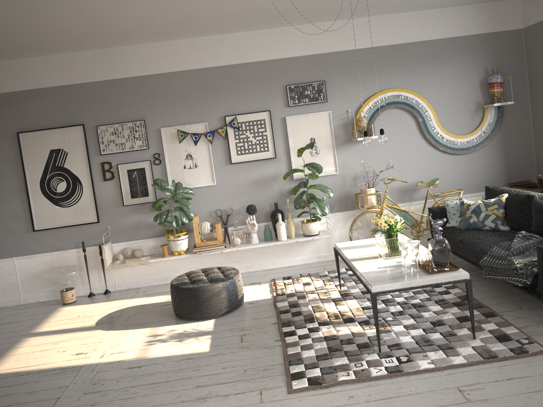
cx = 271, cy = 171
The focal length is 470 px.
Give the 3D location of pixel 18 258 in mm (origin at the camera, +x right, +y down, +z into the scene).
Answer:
(-3141, 1081, 5831)

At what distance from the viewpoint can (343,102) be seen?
594 centimetres

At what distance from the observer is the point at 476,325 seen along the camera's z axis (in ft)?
11.8

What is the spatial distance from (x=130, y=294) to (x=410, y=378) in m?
3.73

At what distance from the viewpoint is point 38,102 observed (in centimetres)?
575

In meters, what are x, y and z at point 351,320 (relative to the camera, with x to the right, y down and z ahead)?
(0.68, 1.27, 3.99)

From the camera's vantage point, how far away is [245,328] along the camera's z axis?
4.17 m

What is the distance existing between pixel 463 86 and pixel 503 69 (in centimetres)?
56

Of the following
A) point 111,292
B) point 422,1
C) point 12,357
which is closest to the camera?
point 12,357

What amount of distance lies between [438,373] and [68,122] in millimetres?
4910

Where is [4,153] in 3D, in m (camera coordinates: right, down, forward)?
(-3.28, -0.22, 5.77)

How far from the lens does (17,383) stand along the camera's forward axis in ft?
12.0

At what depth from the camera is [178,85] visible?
5825mm

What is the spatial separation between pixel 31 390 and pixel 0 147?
3.34m

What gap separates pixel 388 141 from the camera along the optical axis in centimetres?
600

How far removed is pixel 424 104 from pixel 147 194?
3.68 metres

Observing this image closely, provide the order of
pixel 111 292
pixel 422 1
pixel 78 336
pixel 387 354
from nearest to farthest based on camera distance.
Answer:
pixel 387 354 → pixel 78 336 → pixel 422 1 → pixel 111 292

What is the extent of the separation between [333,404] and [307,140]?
11.7 feet

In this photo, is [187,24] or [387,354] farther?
[187,24]

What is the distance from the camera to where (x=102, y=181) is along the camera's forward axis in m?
5.85

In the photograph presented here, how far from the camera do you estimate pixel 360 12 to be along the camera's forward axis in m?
5.63

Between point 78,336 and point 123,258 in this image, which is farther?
point 123,258

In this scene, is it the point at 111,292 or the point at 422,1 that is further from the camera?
the point at 111,292
